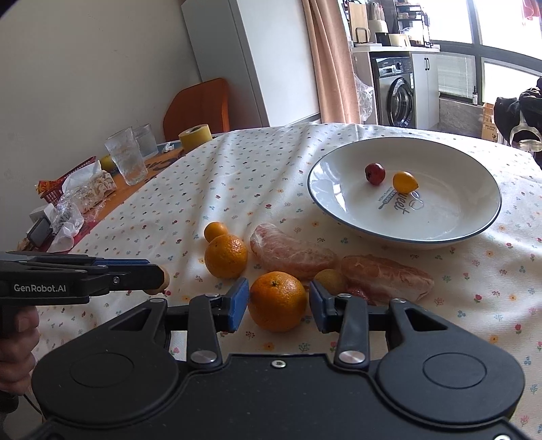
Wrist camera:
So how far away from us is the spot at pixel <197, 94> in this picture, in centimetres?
Approximately 115.6 cm
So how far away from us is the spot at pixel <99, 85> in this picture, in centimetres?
Approximately 92.3 cm
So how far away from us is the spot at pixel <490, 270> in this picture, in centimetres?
Approximately 15.7 cm
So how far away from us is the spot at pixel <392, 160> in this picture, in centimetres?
Approximately 29.8 cm
